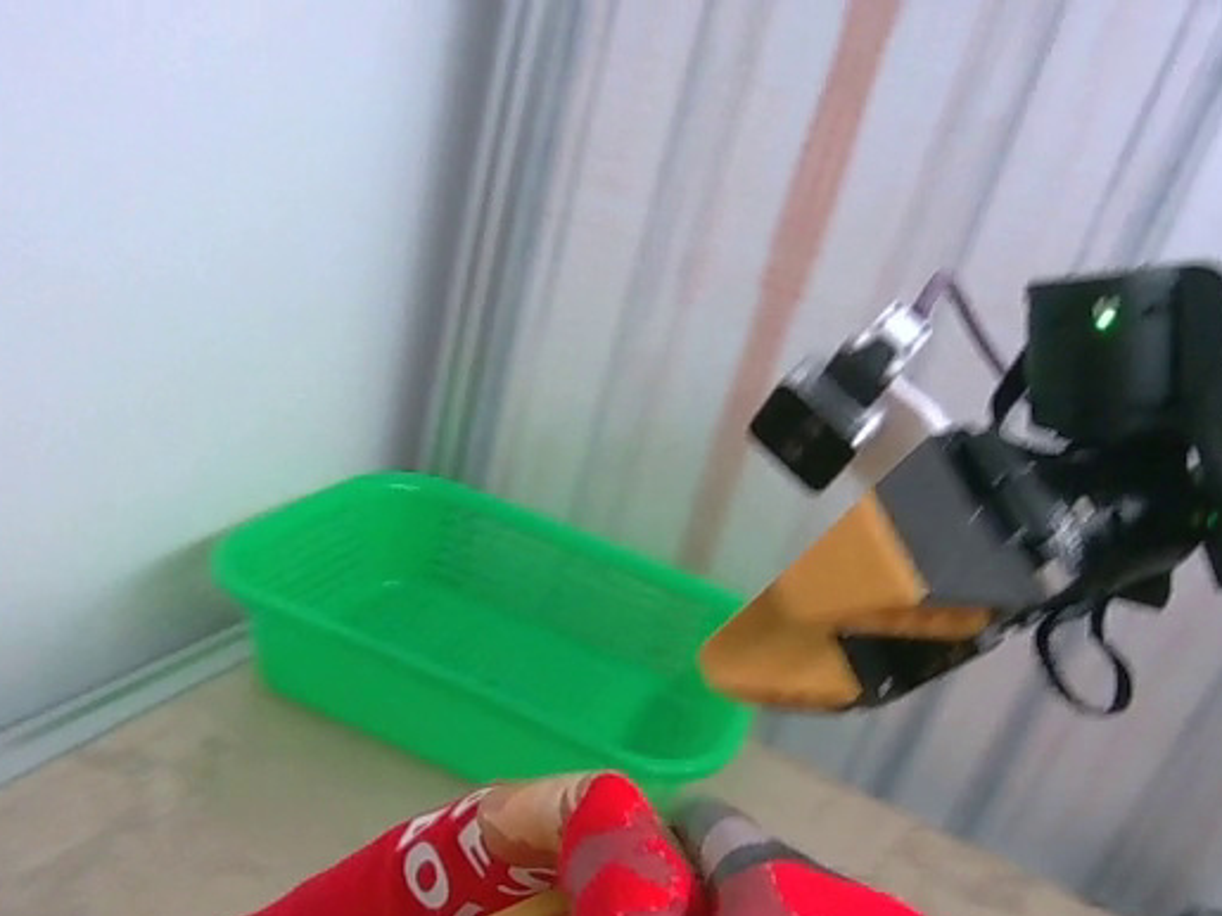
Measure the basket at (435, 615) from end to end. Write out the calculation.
Real size ≈ 37.1 cm
Opposite edges: (225, 537), (742, 740)
Size in pixels = √((742 − 225)² + (740 − 537)²) = 555 px
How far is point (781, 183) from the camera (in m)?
0.698
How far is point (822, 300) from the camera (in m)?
0.711
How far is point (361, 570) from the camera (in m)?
0.783
